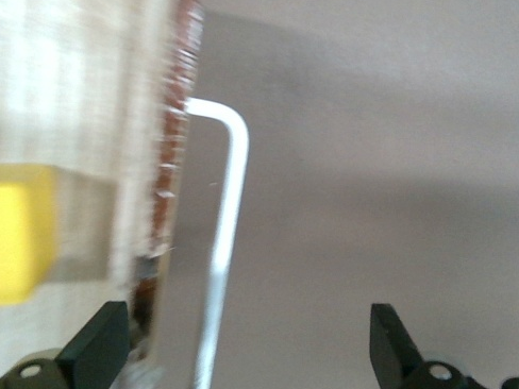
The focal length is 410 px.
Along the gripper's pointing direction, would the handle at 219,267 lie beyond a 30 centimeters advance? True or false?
False
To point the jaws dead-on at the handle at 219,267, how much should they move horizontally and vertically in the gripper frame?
It's 0.038 meters left and 0.036 meters down in the gripper's frame.
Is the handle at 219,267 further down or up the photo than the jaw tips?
In the photo, the handle at 219,267 appears further up.
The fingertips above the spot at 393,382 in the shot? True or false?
True.
